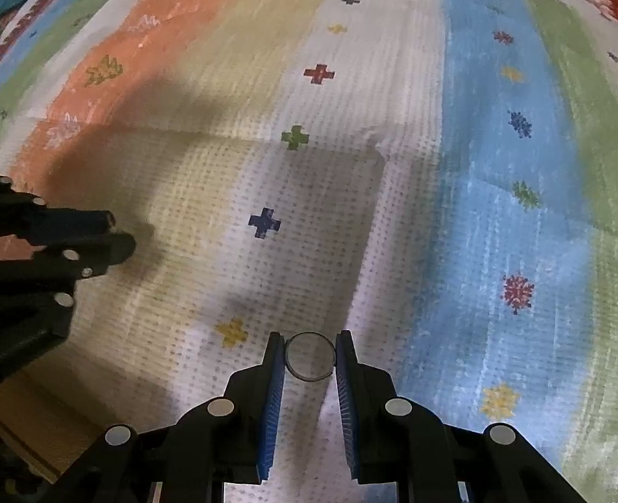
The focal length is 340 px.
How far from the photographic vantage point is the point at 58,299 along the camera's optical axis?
3.61 inches

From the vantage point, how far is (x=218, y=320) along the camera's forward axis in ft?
0.513

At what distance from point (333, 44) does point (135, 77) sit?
15.6cm

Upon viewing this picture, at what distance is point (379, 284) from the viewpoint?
157 mm

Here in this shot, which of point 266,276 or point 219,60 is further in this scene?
point 219,60

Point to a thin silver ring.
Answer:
(310, 356)

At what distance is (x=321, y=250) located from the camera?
16.4cm

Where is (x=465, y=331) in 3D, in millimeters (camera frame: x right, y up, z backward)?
(76, -38, -148)

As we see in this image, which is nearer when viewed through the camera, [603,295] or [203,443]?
[203,443]

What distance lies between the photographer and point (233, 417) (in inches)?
2.90

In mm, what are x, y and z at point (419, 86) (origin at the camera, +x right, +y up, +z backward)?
(73, 110, -199)

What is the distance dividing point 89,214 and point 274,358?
12.6 cm

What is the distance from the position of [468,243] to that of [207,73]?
207 mm

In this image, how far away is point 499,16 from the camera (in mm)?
240

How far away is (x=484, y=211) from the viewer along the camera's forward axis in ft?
0.547

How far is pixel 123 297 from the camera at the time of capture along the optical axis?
0.533ft

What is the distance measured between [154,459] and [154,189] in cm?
15.8

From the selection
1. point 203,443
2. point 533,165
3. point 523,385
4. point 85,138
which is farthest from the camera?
point 85,138
